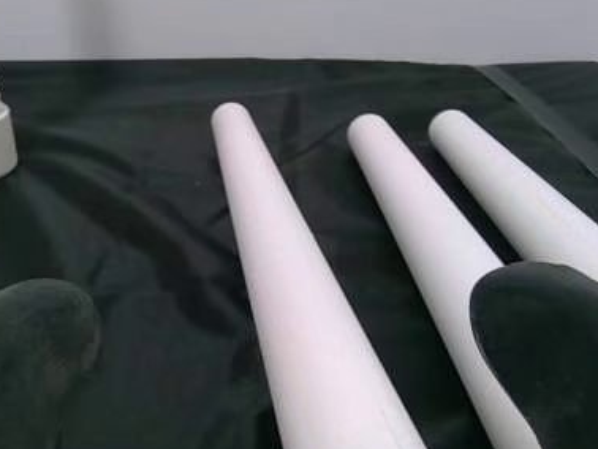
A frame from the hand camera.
Operator: Depth to point (543, 396), please.
Robot: Its depth is about 88 mm.
Operator: Depth to point (426, 255), please.
Robot: Its depth is about 255 mm.
Operator: Depth to point (92, 320), please.
Robot: Its depth is about 100 mm.
Operator: Depth to point (268, 83), please.
Robot: Its depth is about 498 mm.
Operator: Depth to point (152, 49), please.
Robot: Its depth is about 537 mm.
Operator: Depth to point (527, 283), please.
Robot: Its depth is about 96 mm.
Operator: What distance is point (442, 296) from the camera at?
Robot: About 234 mm from the camera.
Operator: Please compute the straight-line distance between point (426, 255) and point (92, 320).
Robot: 175 mm or so.
